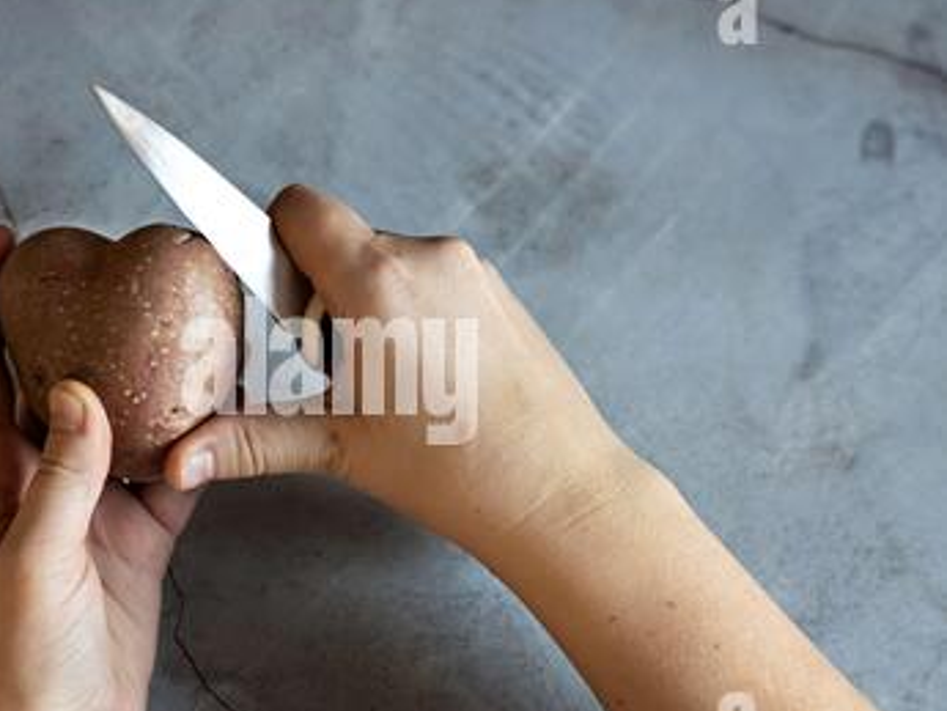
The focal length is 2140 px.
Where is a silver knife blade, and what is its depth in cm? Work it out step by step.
Position in the image: (215, 210)
Endpoints: (100, 86), (303, 314)
Size in pixels = sqrt((303 - 100)^2 + (314 - 86)^2) = 305 px
Real size ≈ 9.5 cm
Depth = focal length * real size / size in pixels = 2140 * 9.5 / 305 = 66.7 cm
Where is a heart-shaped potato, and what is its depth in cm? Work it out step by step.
Position in the image: (119, 328)
Endpoints: (28, 237), (207, 415)
Size in pixels = sqrt((207 - 28)^2 + (415 - 237)^2) = 252 px
Real size ≈ 7.7 cm
Depth = focal length * real size / size in pixels = 2140 * 7.7 / 252 = 65.4 cm
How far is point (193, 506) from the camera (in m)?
0.72
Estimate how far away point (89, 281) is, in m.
0.65
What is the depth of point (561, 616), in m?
0.69
